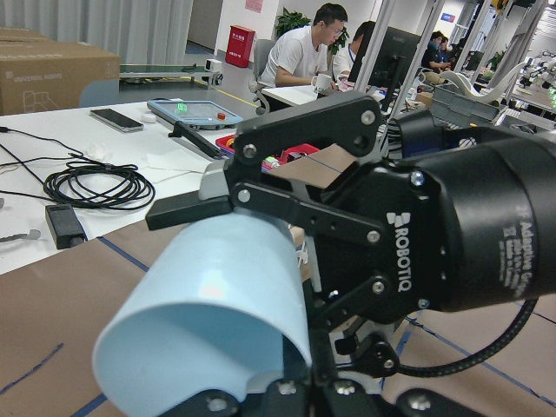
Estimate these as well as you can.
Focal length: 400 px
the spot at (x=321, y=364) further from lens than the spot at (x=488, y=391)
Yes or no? no
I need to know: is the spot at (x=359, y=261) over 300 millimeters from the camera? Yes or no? no
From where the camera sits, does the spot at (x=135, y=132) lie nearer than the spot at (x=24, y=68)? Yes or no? yes
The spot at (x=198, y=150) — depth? 1227 millimeters
